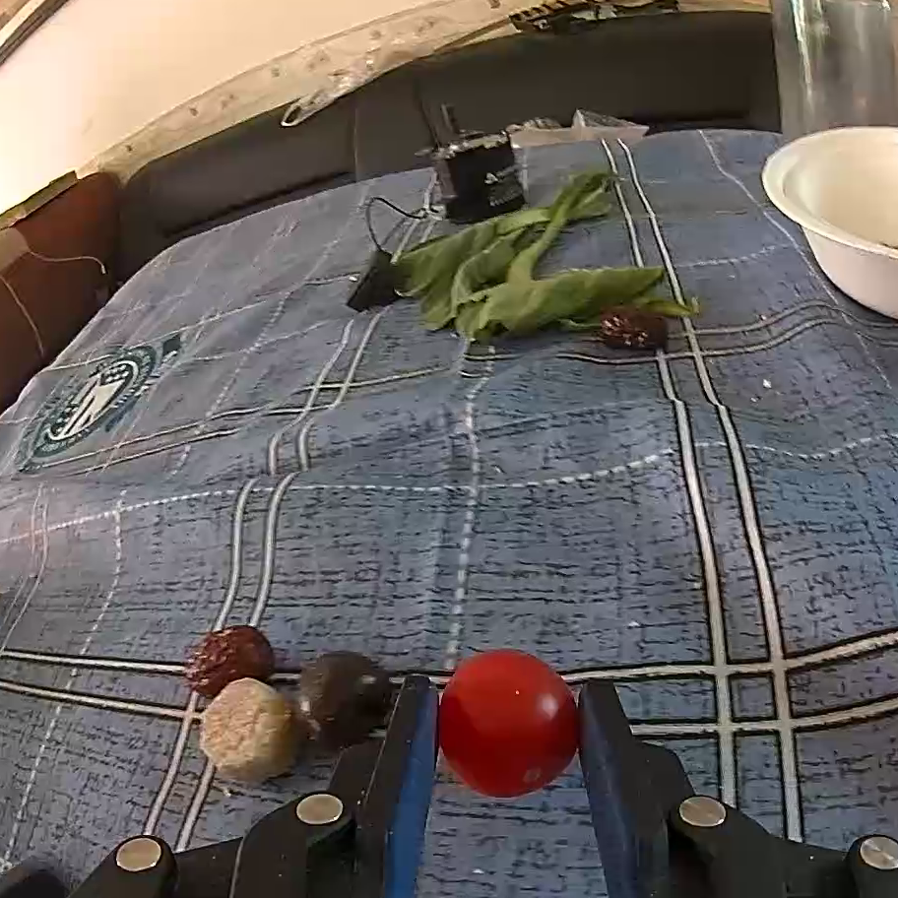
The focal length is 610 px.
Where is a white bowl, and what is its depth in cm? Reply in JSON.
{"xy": [864, 189], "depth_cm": 23.3}
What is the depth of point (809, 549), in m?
0.15
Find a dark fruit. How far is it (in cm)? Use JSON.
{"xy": [344, 691], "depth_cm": 14.4}
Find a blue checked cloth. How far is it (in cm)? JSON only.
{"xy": [842, 562], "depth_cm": 14.1}
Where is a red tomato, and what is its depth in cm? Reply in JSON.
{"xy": [508, 718], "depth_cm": 11.4}
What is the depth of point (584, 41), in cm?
87.1
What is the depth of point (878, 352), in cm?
19.5
